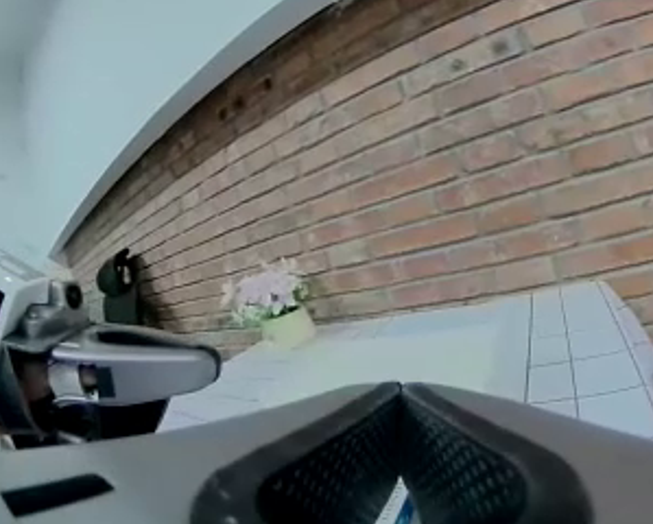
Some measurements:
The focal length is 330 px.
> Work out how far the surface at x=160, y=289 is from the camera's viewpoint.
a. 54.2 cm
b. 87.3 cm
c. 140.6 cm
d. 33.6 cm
c
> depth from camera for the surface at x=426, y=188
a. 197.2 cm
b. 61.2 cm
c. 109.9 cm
b
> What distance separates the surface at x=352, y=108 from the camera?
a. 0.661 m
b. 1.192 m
a
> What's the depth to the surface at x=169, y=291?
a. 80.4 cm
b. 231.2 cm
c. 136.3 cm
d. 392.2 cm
c
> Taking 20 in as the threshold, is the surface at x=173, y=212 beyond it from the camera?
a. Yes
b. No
a
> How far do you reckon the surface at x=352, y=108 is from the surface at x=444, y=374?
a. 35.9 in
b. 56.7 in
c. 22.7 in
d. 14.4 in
c
